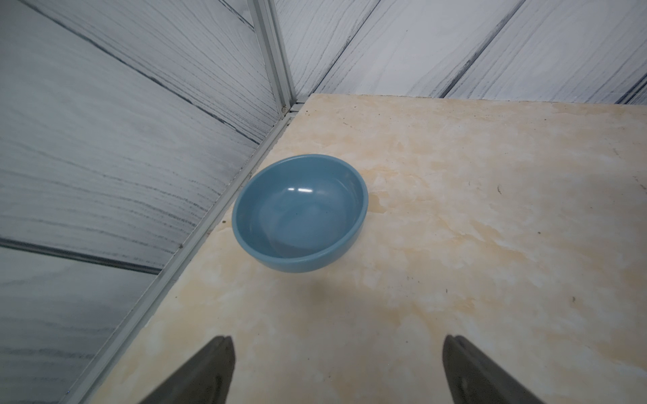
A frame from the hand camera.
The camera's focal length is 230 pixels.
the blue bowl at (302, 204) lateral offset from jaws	1.1 inches to the left
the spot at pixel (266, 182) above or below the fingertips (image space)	above
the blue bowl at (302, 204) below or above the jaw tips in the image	above
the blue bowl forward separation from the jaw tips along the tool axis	5.9 inches
